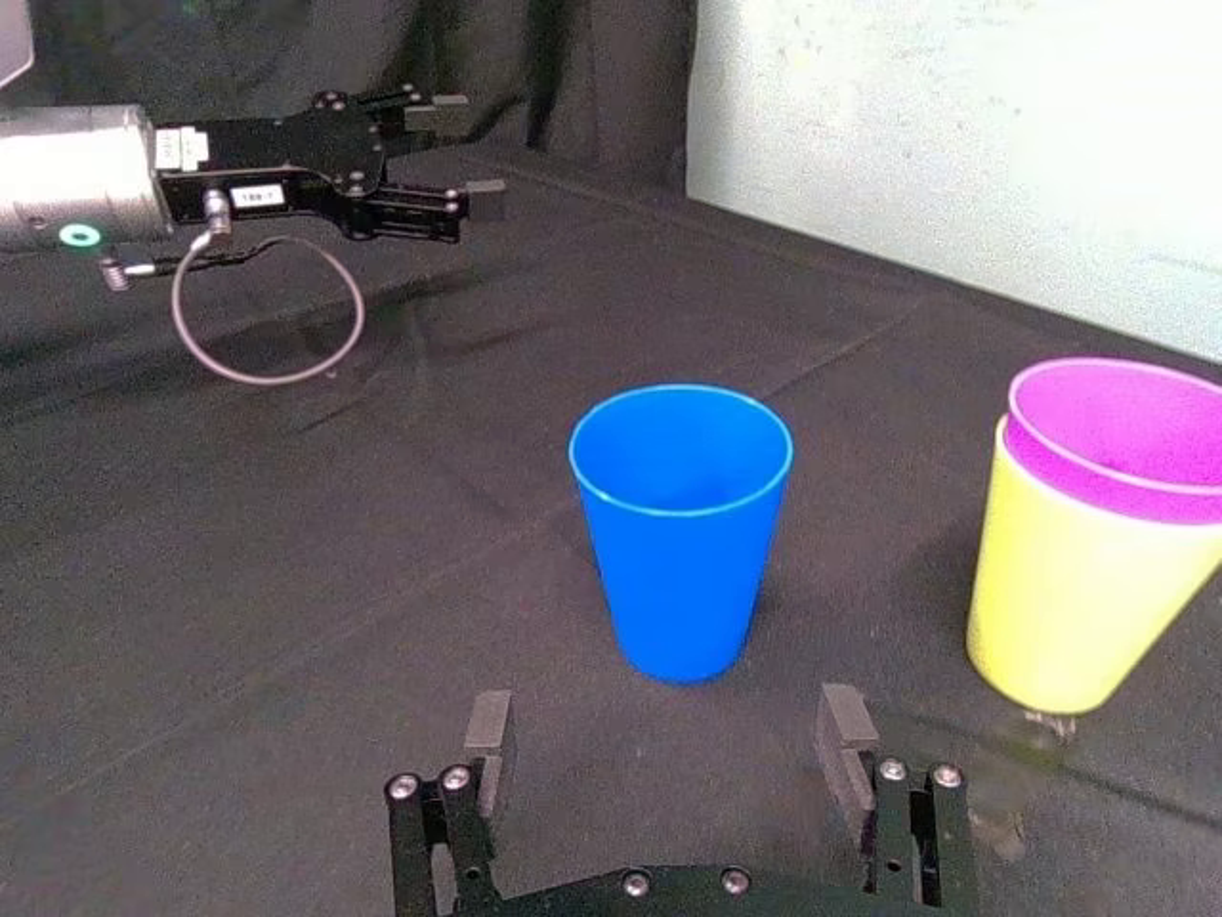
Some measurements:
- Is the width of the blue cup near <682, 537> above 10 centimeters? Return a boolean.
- False
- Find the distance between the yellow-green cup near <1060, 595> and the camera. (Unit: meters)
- I'd say 0.200 meters.
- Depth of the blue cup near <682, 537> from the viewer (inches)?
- Depth: 7.8 inches.
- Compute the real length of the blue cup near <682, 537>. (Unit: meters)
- It comes to about 0.094 meters.
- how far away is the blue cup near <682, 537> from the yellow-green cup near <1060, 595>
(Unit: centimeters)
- It's about 10.3 centimeters.
